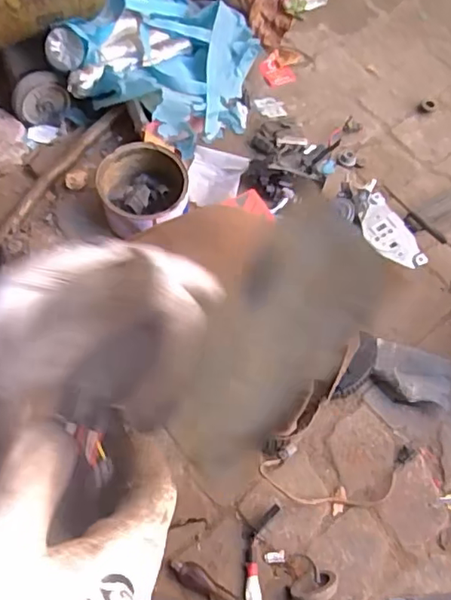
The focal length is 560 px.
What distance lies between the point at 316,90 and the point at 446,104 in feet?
0.887

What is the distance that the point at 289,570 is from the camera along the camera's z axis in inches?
30.48

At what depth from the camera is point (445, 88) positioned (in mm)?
1192

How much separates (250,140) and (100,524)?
98.4 cm

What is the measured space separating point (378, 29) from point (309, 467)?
0.981 meters

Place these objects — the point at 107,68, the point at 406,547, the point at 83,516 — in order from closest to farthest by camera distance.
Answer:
the point at 83,516 → the point at 406,547 → the point at 107,68

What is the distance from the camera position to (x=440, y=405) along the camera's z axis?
864 mm

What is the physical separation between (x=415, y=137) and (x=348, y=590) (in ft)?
2.829

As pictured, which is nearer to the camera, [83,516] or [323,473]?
[83,516]

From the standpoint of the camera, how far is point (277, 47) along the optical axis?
1.226 m

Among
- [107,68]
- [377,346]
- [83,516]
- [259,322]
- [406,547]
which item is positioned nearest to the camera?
[259,322]

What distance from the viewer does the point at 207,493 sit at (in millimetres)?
839

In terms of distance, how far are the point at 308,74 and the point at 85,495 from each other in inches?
44.23

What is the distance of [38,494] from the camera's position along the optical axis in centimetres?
22.8

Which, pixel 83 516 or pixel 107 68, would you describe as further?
pixel 107 68

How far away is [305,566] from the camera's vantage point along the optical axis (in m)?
0.775

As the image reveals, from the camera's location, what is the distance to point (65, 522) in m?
0.262

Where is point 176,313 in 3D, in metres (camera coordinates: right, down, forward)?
(-0.020, 0.006, 0.231)

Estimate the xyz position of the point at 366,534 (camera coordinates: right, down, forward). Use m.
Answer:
(0.215, 0.358, 0.804)

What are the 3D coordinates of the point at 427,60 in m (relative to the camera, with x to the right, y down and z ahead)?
(0.438, -0.510, 1.224)

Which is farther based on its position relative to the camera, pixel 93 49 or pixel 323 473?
pixel 93 49

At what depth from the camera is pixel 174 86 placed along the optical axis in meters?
1.089

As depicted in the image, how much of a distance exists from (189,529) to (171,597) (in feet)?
0.313
